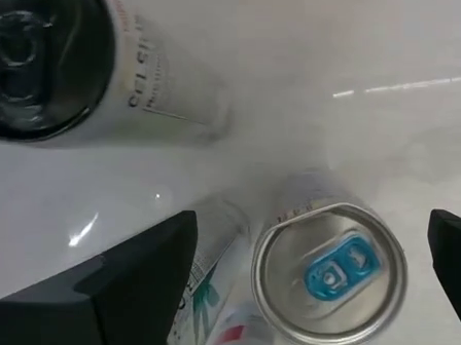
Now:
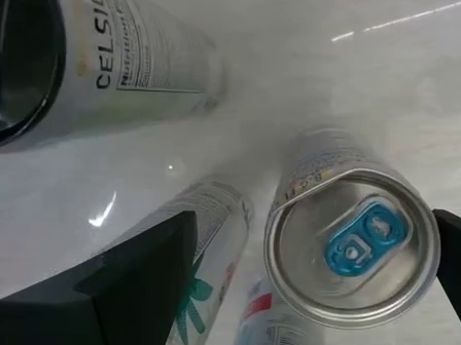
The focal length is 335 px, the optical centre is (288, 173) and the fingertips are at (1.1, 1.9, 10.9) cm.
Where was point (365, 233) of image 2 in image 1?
[343, 261]
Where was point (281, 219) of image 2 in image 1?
[271, 239]
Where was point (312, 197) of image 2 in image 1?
[300, 224]
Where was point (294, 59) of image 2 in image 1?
[297, 107]
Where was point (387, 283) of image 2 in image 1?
[358, 312]
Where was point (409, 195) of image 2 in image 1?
[384, 233]
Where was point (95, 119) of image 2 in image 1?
[118, 131]
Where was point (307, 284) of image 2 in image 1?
[285, 305]
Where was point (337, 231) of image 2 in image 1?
[318, 257]
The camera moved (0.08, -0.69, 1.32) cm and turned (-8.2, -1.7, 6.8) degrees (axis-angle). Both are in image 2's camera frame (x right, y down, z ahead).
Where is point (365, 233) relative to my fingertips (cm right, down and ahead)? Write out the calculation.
Same point in image 1: (343, 261)
Lens distortion: small
Without the rotation = (343, 261) rotated by (8.2, 1.7, -6.8) degrees = (359, 204)
Shift in y = 204 - 233 = -29 px
Pixels from centre = 204 - 173 = 31 px
Depth = (focal length * move down - pixels from centre * move ahead) / shift = (335 * (-0.69) - 31 * 1.32) / (-29) = (-231.15 - 40.92) / (-29) = -272.07 / (-29) = 9.4 cm
Right of the camera = (x - centre x) * depth / focal length = (365 - 288) * 9.4 / 335 = 2.2 cm
Down from the camera = (y - centre y) * depth / focal length = (233 - 173) * 9.4 / 335 = 1.7 cm
From the fingertips = (right, down, depth) - fingertips = (2.2, 1.7, 9.4) - (1.1, 1.9, 10.9) = (1.1, -0.2, -1.5) cm
Between the fingers? yes
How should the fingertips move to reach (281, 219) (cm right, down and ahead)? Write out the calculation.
Same point in image 1: (271, 239)
Lens distortion: small
Without the rotation = (271, 239) rotated by (8.2, 1.7, -6.8) degrees = (286, 191)
Shift in y = 191 - 219 = -28 px
Pixels from centre = 191 - 173 = 18 px
Depth = (focal length * move down - pixels from centre * move ahead) / shift = (335 * (-0.69) - 18 * 1.32) / (-28) = (-231.15 - 23.76) / (-28) = -254.91 / (-28) = 9.1 cm
Right of the camera = (x - centre x) * depth / focal length = (281 - 288) * 9.1 / 335 = -0.2 cm
Down from the camera = (y - centre y) * depth / focal length = (219 - 173) * 9.1 / 335 = 1.2 cm
From the fingertips = (right, down, depth) - fingertips = (-0.2, 1.2, 9.1) - (1.1, 1.9, 10.9) = (-1.3, -0.7, -1.8) cm
Between the fingers? maybe
